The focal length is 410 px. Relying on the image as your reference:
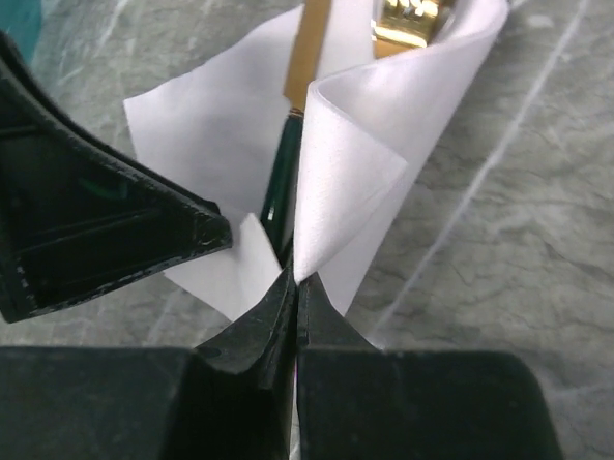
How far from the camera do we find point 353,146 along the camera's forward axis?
0.425 feet

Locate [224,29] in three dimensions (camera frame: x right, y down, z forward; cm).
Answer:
(-4.7, -11.4, 23.0)

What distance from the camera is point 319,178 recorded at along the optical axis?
0.130 m

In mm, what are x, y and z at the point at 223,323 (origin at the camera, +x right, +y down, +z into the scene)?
(-45, 50, 218)

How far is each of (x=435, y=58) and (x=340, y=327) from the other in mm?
108

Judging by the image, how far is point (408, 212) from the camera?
0.176 m

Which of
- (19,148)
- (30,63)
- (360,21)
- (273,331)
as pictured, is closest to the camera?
(273,331)

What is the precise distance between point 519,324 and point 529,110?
84 mm

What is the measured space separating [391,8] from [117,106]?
0.187 m

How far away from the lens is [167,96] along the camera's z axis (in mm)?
247

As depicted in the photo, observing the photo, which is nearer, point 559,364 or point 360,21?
point 559,364

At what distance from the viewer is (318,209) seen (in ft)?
0.428

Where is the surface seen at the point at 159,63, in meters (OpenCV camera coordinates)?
(-0.091, -0.103, 0.252)

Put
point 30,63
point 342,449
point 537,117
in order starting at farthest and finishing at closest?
point 30,63 → point 537,117 → point 342,449

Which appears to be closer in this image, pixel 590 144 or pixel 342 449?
pixel 342 449

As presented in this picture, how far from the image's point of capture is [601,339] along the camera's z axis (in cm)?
14.2

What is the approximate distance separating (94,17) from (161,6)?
0.065 m

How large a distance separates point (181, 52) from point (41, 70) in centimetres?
14.3

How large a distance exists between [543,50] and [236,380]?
173mm

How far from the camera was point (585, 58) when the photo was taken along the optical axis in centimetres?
14.9

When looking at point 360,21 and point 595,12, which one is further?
point 360,21

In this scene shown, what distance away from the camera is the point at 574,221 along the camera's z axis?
14.8 cm

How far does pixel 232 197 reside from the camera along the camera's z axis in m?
0.219
